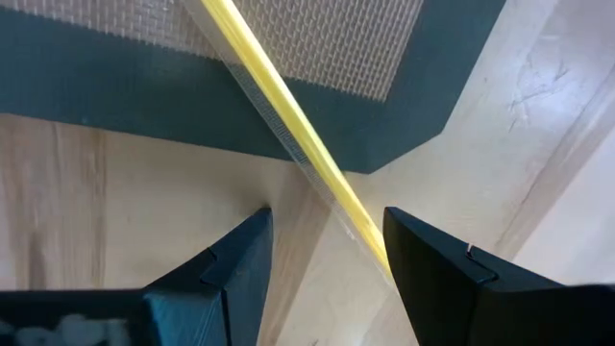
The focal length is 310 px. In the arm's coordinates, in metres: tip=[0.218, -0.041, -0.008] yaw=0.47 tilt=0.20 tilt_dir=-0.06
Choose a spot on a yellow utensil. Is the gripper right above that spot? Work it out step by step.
Yellow utensil: at (289, 135)
Where the gripper would land: (332, 217)
Error right in the picture ≈ -0.015 m
Error up in the picture ≈ 0.032 m
Picture right, in the arm's axes = (cos(yaw), sin(yaw)) = (cos(0.47), sin(0.47)) = (0.892, 0.453)
Picture up, in the arm's axes = (-sin(yaw), cos(yaw)) = (-0.453, 0.892)
Move = error right × picture right + error up × picture up = -0.015 × (0.892, 0.453) + 0.032 × (-0.453, 0.892) = (-0.028, 0.022) m
Target = tip + move = (0.218, -0.041) + (-0.028, 0.022) = (0.190, -0.019) m
Distance to move = √((-0.028)² + 0.022²) = 0.036 m
Lined up (within 0.02 m)? 0.036 ≥ 0.02, so no
